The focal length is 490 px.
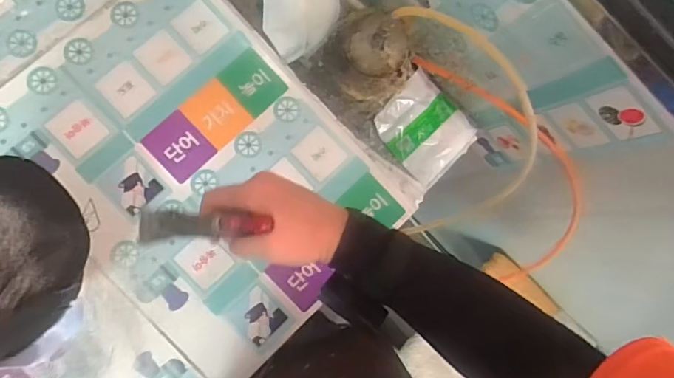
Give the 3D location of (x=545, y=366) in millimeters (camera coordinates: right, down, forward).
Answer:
(188, 160, 441)

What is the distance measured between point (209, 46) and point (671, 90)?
0.586 meters

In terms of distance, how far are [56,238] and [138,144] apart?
0.802ft

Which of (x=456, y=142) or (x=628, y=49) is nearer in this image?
(x=628, y=49)

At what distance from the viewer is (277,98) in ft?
2.428

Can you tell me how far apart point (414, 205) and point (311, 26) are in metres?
0.312

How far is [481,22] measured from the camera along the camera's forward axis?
59.9 centimetres

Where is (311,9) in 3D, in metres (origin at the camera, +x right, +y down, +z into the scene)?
(-0.037, -0.264, 0.719)

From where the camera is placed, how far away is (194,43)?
72.6 cm

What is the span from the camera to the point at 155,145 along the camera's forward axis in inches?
28.10

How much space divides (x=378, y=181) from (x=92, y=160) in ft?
1.367

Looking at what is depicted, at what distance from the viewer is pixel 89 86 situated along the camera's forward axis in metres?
0.704

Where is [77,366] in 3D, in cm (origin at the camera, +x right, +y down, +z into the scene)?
(-35.7, 24.4, 67.3)

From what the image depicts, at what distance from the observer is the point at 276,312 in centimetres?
71.4

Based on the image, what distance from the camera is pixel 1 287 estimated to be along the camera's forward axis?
17.86 inches

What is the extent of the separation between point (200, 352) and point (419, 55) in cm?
55.5

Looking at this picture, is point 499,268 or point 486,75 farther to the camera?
point 499,268

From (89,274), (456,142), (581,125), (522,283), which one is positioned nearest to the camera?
(581,125)

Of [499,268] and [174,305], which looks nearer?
[174,305]

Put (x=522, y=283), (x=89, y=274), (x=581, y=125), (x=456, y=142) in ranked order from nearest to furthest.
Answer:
(x=581, y=125) < (x=89, y=274) < (x=456, y=142) < (x=522, y=283)

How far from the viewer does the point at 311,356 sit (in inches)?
25.57

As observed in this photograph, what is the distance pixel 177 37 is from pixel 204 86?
0.270ft

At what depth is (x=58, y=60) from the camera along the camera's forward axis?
0.703 meters
